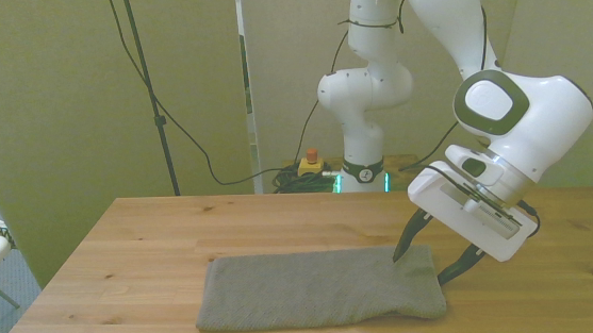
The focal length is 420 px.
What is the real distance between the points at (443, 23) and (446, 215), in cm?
32.7
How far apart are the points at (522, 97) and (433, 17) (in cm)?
22.2
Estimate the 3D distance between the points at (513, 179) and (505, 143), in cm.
5.3
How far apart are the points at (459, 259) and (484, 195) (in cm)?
12.0
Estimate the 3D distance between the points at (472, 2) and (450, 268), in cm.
43.0
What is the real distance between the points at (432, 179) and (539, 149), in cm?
14.2
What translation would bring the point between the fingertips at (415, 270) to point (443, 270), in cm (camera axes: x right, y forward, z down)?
4.7, 0.3, 0.0
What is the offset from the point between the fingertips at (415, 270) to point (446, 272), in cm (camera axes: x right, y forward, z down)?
4.8, -0.9, 0.3
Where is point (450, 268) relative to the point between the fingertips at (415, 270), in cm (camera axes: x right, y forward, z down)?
5.4, -1.3, -0.5
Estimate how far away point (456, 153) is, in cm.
60.0
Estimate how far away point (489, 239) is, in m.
0.648
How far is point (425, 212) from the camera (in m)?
0.645
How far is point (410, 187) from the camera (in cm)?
63.9
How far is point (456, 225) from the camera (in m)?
0.642
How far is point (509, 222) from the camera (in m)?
0.636
